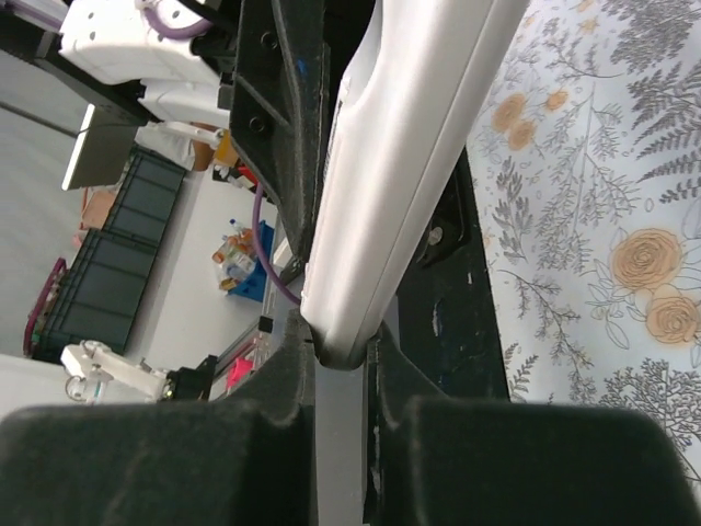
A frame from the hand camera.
Does the point at (192,236) or the point at (31,368) sit farther from the camera? The point at (192,236).
Guess how far the point at (605,203) is from the lens. Report lengths in centimeters. Roughly is fine. 29cm.
Which is further off, the point at (427,208) or the point at (187,308)? The point at (187,308).
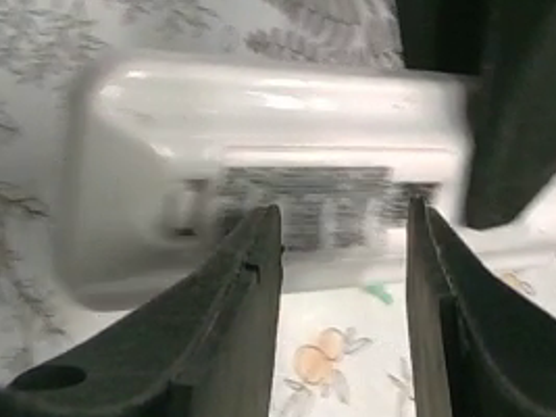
Does the point at (90,238) or the point at (309,326) sit farther from the camera? The point at (309,326).
Guess how far the point at (373,405) is from the lens. Report lengths in centimeters. Roughly is fine. 28cm.
Which is further off, the point at (488,149) or the point at (371,40)? The point at (371,40).
